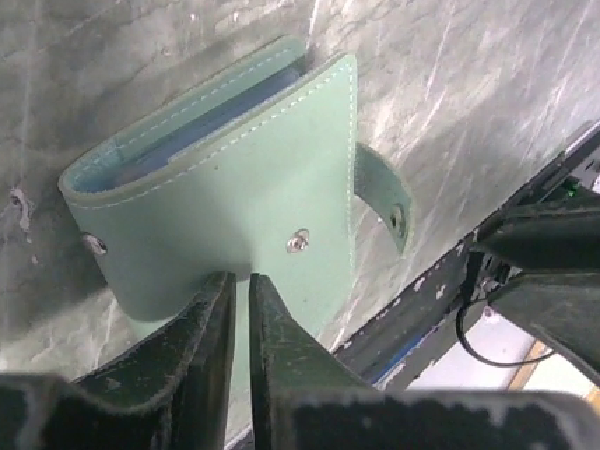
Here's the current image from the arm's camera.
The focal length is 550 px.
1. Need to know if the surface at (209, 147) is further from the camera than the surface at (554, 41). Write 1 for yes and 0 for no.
0
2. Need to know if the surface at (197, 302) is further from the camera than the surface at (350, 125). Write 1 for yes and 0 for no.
0
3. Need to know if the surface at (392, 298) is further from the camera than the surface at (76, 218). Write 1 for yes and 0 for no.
1
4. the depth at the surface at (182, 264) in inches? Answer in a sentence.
Along the camera's viewing axis, the surface at (182, 264) is 5.2 inches out.
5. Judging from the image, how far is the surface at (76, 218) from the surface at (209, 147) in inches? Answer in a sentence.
The Euclidean distance from the surface at (76, 218) to the surface at (209, 147) measures 1.3 inches.
